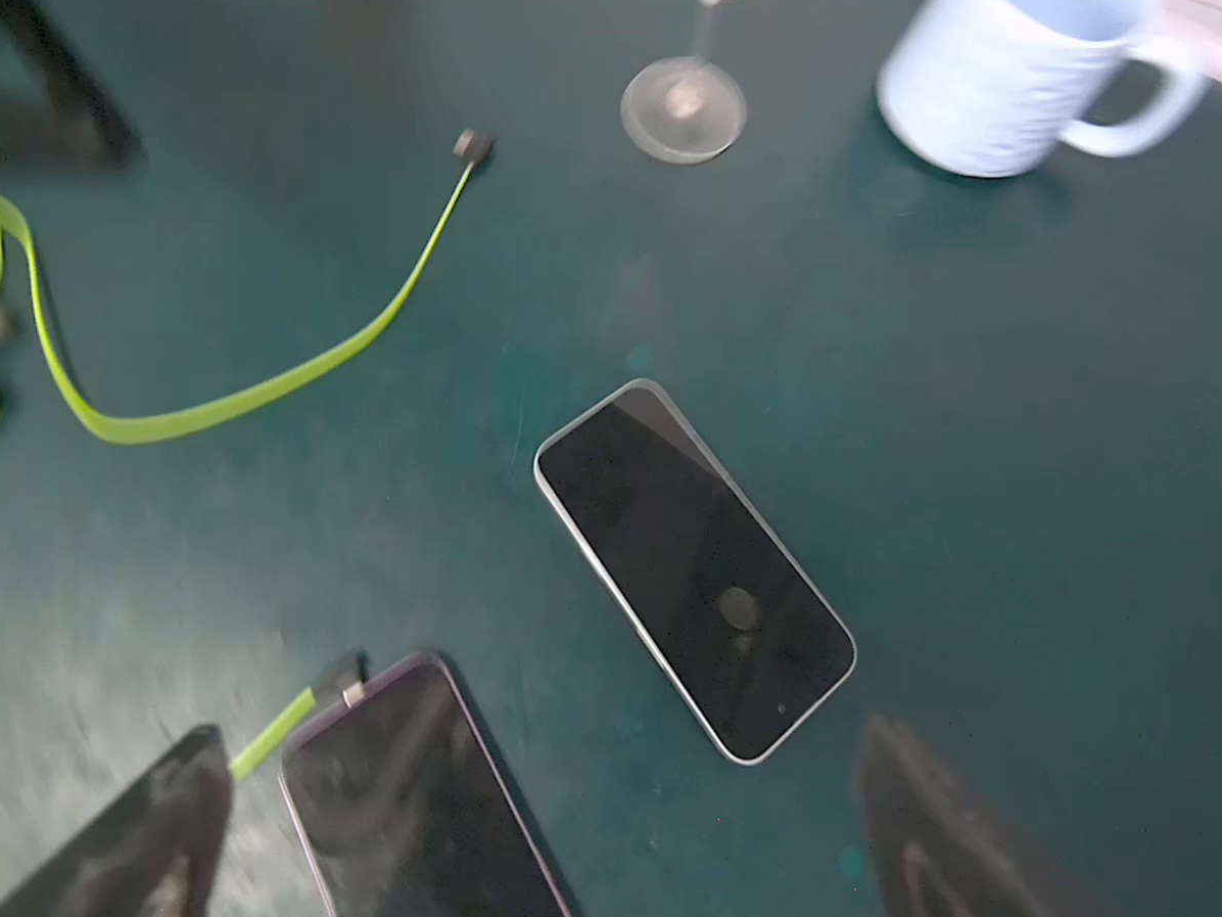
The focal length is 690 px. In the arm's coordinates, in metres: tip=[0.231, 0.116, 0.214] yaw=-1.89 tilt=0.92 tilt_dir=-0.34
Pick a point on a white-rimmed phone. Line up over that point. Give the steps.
White-rimmed phone: pixel (751, 643)
Going straight down, the gripper lands at: (516, 754)
Error right in the picture ≈ 0.100 m
Error up in the picture ≈ 0.041 m
Picture right, in the arm's axes = (cos(yaw), sin(yaw)) = (cos(-1.89), sin(-1.89)) = (-0.314, -0.949)
Picture up, in the arm's axes = (-sin(yaw), cos(yaw)) = (0.949, -0.314)
Move = error right × picture right + error up × picture up = 0.100 × (-0.314, -0.949) + 0.041 × (0.949, -0.314) = (0.008, -0.108) m
Goal = tip + move = (0.231, 0.116) + (0.008, -0.108) = (0.239, 0.008) m
Distance to move = √(0.008² + (-0.108)²) = 0.108 m
Already lined up (within 0.02 m)? 0.108 ≥ 0.02, so no
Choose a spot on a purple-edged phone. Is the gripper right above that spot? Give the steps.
Purple-edged phone: pixel (444, 899)
Going straight down, the gripper lands at: (516, 754)
Error right in the picture ≈ -0.026 m
Error up in the picture ≈ -0.045 m
Picture right, in the arm's axes = (cos(yaw), sin(yaw)) = (cos(-1.89), sin(-1.89)) = (-0.314, -0.949)
Picture up, in the arm's axes = (-sin(yaw), cos(yaw)) = (0.949, -0.314)
Move = error right × picture right + error up × picture up = -0.026 × (-0.314, -0.949) + (-0.045) × (0.949, -0.314) = (-0.035, 0.039) m
Goal = tip + move = (0.231, 0.116) + (-0.035, 0.039) = (0.196, 0.155) m
Distance to move = √((-0.035)² + 0.039²) = 0.052 m
Lined up (within 0.02 m)? 0.052 ≥ 0.02, so no
